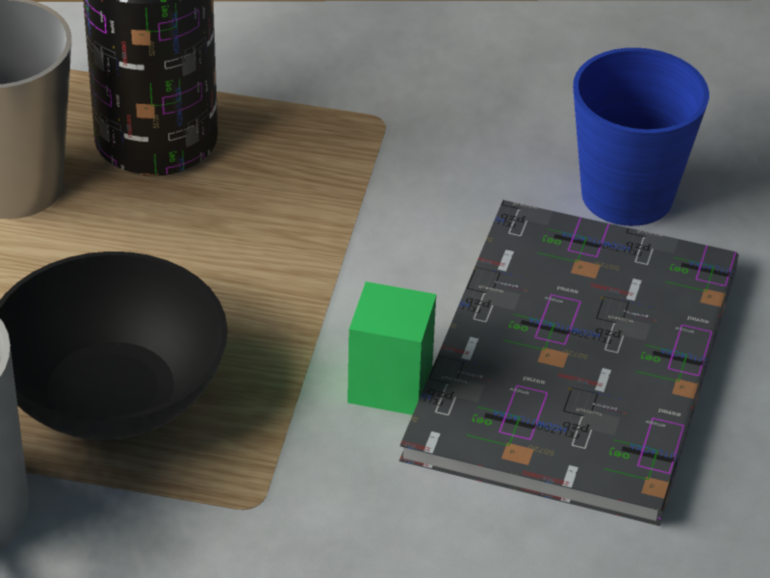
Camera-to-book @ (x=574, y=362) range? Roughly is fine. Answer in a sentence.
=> The distance from the camera to the book @ (x=574, y=362) is 1.2 m.
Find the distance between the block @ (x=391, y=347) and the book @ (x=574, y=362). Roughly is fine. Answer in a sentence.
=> A straight line from the block @ (x=391, y=347) to the book @ (x=574, y=362) would be 0.1 m long.
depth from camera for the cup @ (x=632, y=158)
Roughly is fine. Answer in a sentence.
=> The range from the camera to the cup @ (x=632, y=158) is 1.3 m.
